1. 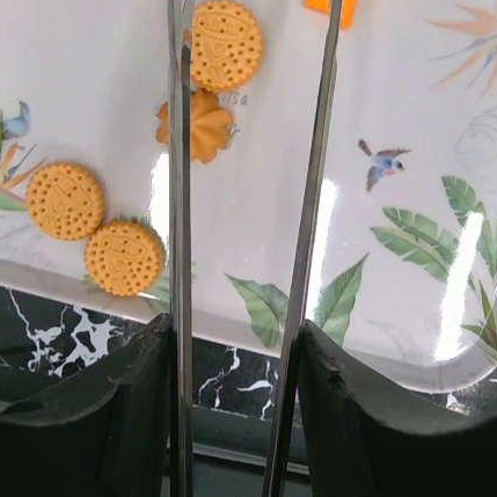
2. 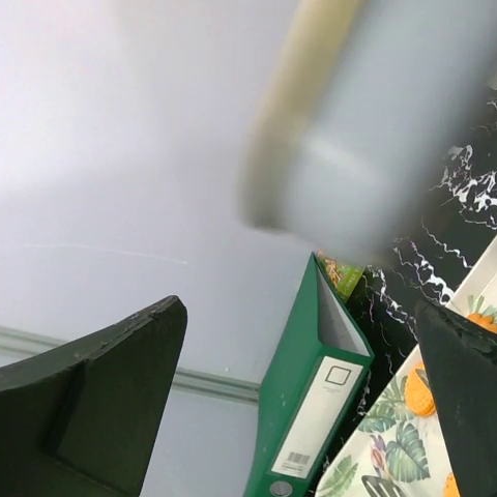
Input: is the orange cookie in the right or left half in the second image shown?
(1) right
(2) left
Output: (1)
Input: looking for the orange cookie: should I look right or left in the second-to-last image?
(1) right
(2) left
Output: (2)
